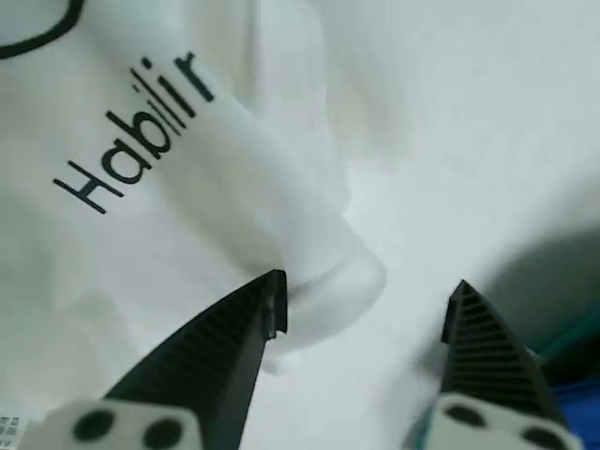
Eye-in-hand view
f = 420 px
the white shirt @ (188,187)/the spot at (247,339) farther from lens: white shirt @ (188,187)
